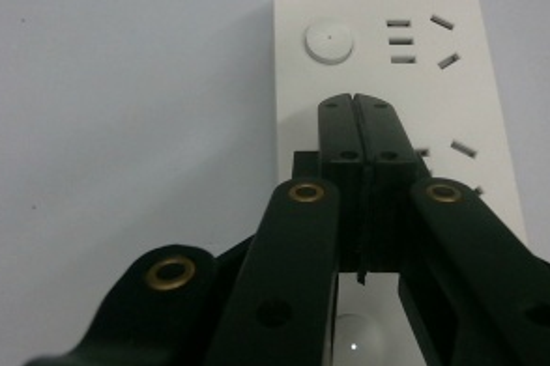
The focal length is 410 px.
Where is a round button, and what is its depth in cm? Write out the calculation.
Position in the image: (328, 34)
Opposite edges: (305, 42), (352, 42)
Size in the image = 352 − 305 = 47 px
Physical size ≈ 1.5 cm
Distance = focal length × physical size / size in the image = 410 × 1.5 / 47 = 13.1 cm
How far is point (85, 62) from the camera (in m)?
0.15
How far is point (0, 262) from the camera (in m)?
0.13
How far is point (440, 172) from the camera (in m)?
0.12
